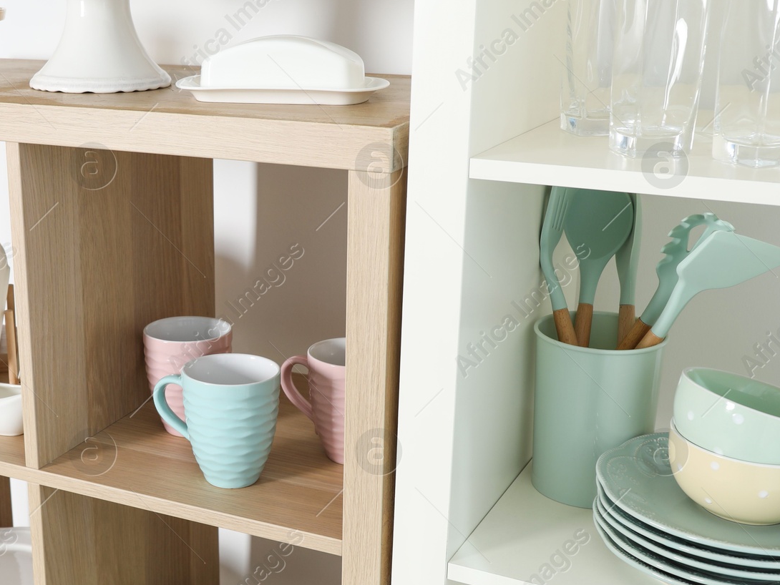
The span of the mint utensil holder from edge to edge is 0.11 m.
The glass tumbler near column 657, row 59 appears at a camera distance of 1.12 m.
The length of the mint utensil holder is about 0.17 m.
